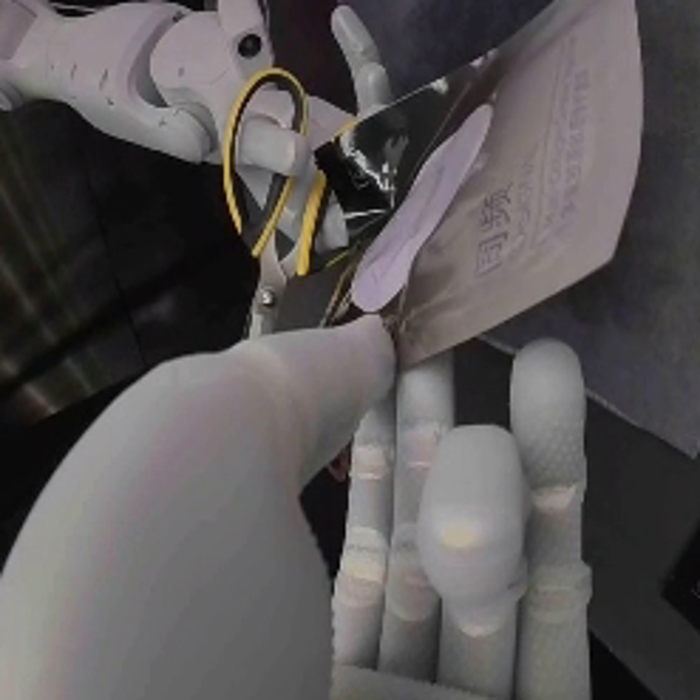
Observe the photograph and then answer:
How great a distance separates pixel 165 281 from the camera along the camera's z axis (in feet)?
3.79

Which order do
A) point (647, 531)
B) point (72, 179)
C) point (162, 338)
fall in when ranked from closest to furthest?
1. point (647, 531)
2. point (72, 179)
3. point (162, 338)

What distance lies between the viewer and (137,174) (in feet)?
3.33

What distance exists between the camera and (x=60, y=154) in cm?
88.9

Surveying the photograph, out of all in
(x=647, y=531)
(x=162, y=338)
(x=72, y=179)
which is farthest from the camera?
(x=162, y=338)

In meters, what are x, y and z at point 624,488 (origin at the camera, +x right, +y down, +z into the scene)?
(0.187, 0.061, 0.216)

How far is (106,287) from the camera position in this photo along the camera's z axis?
1.07 meters

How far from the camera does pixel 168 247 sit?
1.13 metres

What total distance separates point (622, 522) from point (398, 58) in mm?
328

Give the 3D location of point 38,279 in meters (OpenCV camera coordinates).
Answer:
(-0.924, -0.235, 0.943)

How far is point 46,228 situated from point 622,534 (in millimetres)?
1343

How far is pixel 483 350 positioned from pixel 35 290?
1.24 m

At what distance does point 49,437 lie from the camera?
1.06 metres

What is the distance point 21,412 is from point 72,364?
0.784ft

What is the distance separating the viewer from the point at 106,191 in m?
0.99

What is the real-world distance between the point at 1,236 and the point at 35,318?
23.6 cm

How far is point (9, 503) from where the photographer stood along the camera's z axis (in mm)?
992

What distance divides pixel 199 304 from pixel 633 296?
1231 millimetres

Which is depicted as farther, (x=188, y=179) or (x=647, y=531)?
(x=188, y=179)

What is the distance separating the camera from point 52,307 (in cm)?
98.8

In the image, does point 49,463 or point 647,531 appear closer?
point 647,531

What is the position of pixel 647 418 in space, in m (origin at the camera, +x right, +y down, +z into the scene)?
(0.177, 0.020, 0.193)

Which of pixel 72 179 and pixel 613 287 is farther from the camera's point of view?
pixel 72 179
